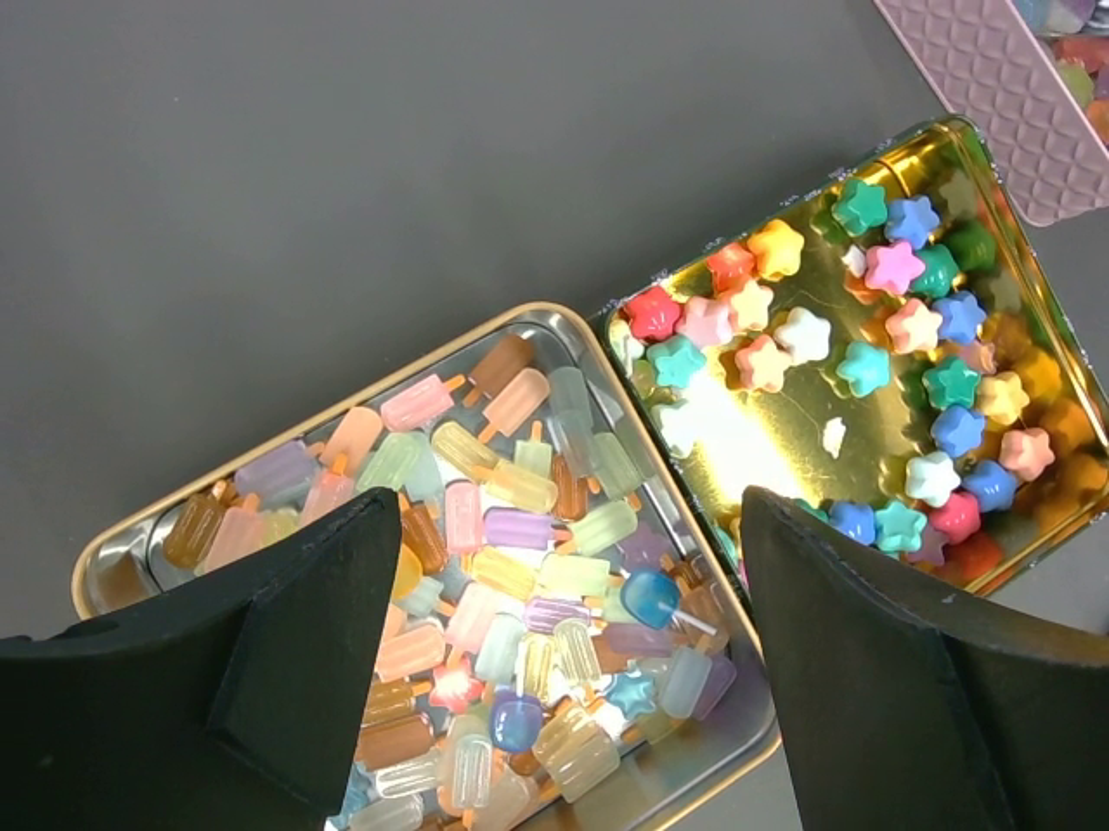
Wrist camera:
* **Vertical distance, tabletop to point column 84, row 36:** 0 millimeters
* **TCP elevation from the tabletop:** 127 millimeters
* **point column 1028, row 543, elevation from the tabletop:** 28 millimeters
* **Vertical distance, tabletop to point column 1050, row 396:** 17 millimeters
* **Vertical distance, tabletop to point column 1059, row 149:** 36 millimeters
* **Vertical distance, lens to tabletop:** 274 millimeters
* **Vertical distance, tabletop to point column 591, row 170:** 0 millimeters
